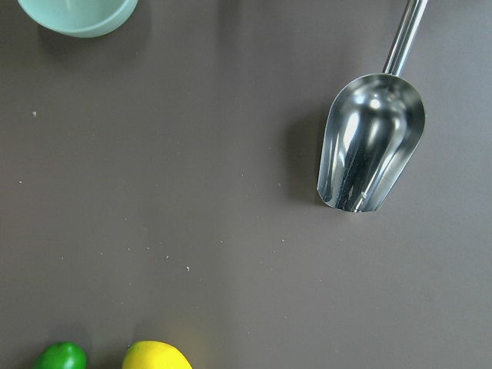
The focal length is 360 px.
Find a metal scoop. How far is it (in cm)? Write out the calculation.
Location: (377, 117)
Edges: (337, 94), (424, 114)
Size in the image = √((424 - 337)² + (114 - 94)²) = 89 px
Actual size ≈ 8.7 cm
Distance = focal length · actual size / size in the image = 360 · 8.7 / 89 = 35.2 cm
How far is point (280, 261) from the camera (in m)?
0.400
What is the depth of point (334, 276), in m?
0.398
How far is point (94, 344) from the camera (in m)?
0.409
